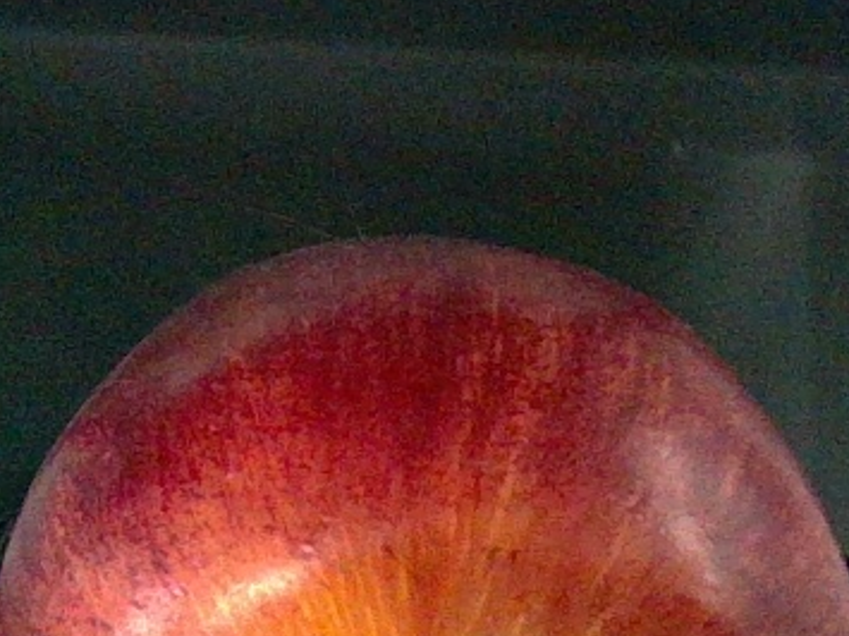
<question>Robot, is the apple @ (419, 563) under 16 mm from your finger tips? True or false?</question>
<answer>False</answer>
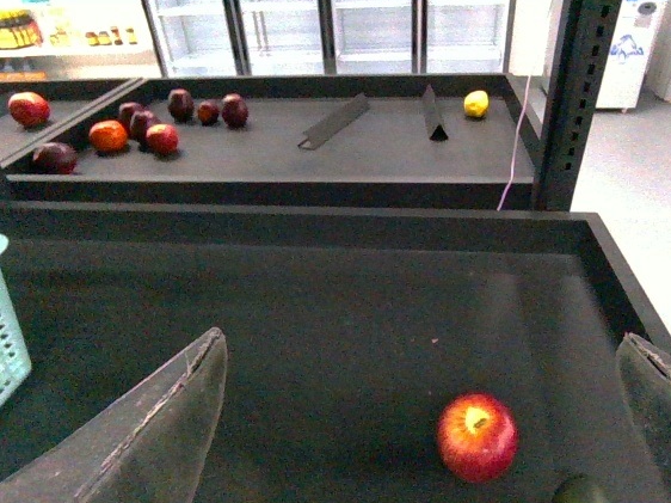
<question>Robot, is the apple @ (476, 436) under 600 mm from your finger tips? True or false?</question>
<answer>True</answer>
